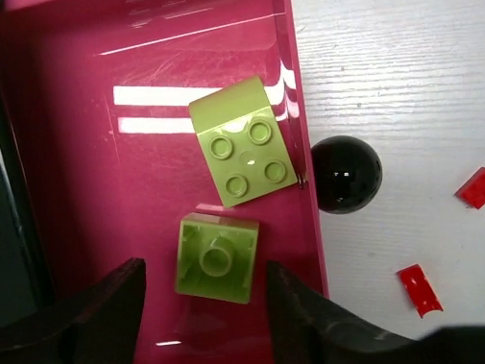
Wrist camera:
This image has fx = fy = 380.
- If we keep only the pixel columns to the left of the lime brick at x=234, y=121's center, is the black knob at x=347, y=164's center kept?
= no
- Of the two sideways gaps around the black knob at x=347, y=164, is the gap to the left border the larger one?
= yes
